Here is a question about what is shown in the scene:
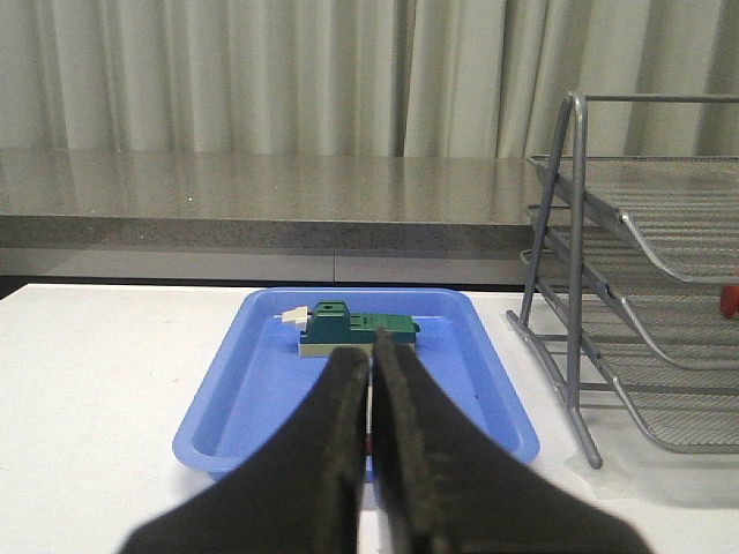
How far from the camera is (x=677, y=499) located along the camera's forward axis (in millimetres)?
401

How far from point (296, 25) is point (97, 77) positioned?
18.52 inches

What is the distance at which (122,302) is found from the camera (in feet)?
2.341

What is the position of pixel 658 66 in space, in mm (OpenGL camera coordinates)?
(635, 407, -1258)

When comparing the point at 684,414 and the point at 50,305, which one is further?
the point at 50,305

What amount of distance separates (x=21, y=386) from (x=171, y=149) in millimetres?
914

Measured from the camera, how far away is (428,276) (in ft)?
2.546

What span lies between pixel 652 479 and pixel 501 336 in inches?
9.56

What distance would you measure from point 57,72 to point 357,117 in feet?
2.205

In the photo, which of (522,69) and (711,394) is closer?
(711,394)

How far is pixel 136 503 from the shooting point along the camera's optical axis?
15.34 inches

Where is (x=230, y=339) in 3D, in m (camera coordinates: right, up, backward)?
(-0.136, -0.086, -0.550)

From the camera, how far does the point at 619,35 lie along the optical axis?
3.952 feet

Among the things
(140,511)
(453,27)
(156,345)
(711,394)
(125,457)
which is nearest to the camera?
(140,511)

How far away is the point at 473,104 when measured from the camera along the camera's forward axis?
1244mm

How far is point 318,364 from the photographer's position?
0.566m

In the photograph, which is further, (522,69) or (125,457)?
(522,69)

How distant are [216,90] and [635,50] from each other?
0.905m

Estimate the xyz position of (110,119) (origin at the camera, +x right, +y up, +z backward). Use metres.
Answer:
(-0.605, 0.307, -1.328)

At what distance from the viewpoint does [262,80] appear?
1.220 meters

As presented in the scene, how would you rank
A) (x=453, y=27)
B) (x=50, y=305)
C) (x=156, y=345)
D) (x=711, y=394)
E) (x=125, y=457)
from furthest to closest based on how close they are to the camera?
(x=453, y=27) > (x=50, y=305) > (x=156, y=345) > (x=711, y=394) > (x=125, y=457)

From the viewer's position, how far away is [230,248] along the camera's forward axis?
76.1cm

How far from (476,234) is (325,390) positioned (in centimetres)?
66.7
